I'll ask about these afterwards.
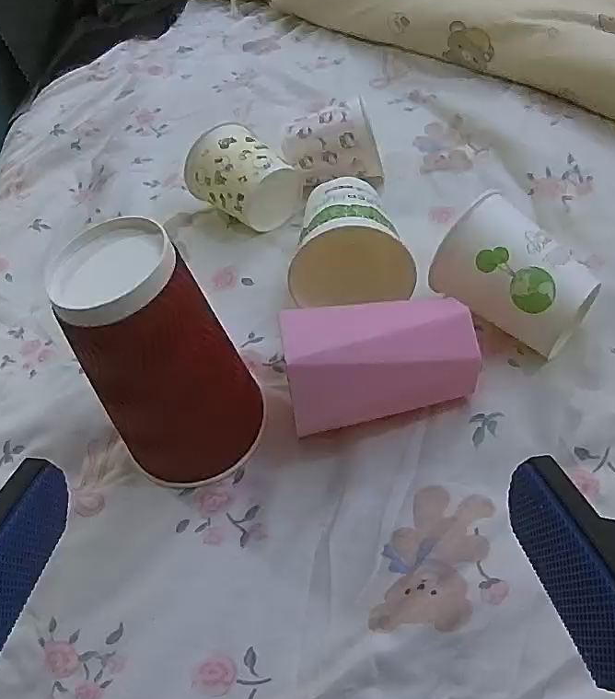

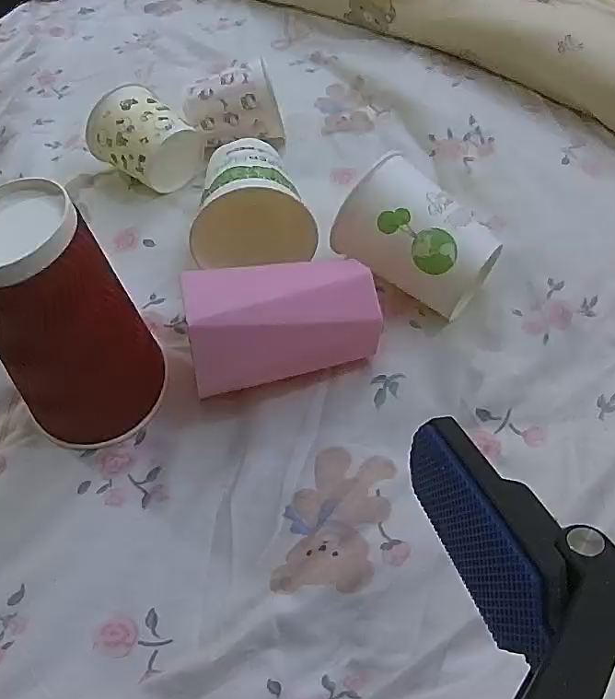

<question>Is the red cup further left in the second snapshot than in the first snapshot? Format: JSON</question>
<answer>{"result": "yes"}</answer>
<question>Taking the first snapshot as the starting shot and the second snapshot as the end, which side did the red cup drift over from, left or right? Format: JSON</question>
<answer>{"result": "right"}</answer>
